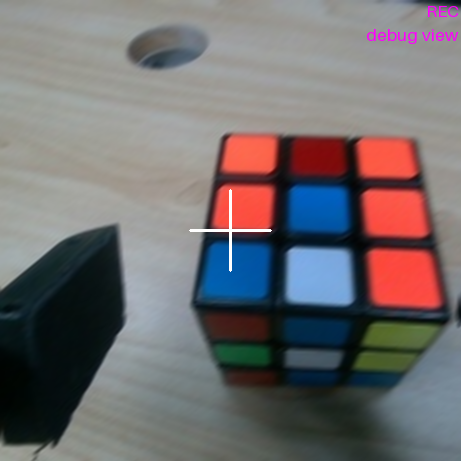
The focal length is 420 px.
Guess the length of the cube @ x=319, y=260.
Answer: 7.3 cm.
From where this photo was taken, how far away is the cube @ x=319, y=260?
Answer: 8.0 cm.
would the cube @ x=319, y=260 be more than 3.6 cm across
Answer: Yes.
